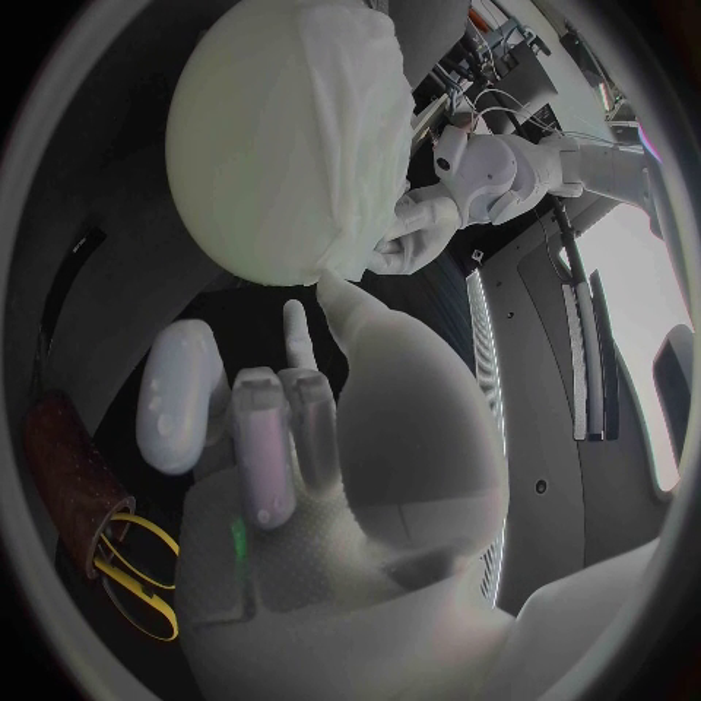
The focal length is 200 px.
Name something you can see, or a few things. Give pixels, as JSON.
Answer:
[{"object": "brown holder", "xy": [73, 468]}]

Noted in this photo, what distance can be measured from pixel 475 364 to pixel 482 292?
0.92 meters

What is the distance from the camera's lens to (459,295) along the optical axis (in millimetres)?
1932

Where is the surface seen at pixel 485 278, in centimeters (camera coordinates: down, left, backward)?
(-76.2, -185.2, -214.3)

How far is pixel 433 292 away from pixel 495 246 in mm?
1681

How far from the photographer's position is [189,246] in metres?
0.17

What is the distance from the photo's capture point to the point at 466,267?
7.961 feet

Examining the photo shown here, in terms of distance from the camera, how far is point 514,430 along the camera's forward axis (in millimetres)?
1073

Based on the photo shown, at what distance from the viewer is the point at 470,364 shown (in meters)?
1.56

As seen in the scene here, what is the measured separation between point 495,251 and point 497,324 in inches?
43.43

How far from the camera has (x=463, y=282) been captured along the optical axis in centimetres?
229.4

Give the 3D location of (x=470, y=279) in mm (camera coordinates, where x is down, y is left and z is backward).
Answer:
(-799, -1776, -2379)

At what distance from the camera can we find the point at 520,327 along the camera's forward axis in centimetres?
139.0

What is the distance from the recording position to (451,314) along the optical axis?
5.232 feet
